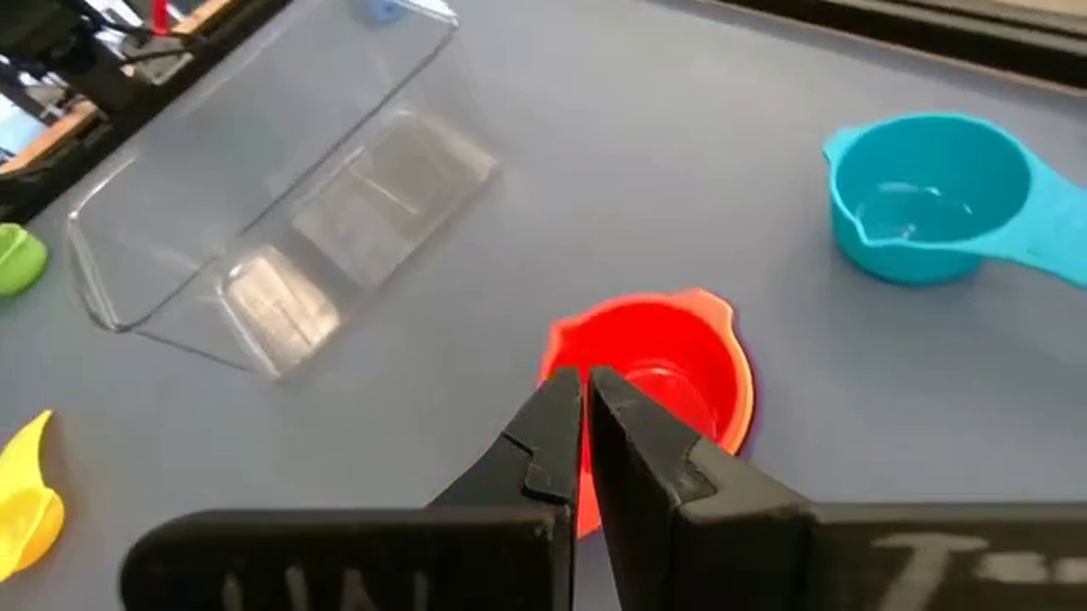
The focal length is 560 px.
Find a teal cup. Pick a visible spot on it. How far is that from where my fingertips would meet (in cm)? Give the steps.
Where the fingertips would meet: at (593, 396), depth ≈ 10.9 cm
Teal cup: at (926, 189), depth ≈ 25.1 cm
Forward = object depth - fingertip depth = 25.1 - 10.9 = 14.2 cm
Right of the fingertips ≈ 16.6 cm
Down from the fingertips ≈ -7.0 cm
Distance = √(forward² + right² + down²) = √(14.2² + 16.6² + (-7.0)²) = 22.9 cm
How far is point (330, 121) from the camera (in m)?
0.44
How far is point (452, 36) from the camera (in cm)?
29.4
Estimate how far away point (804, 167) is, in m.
0.28
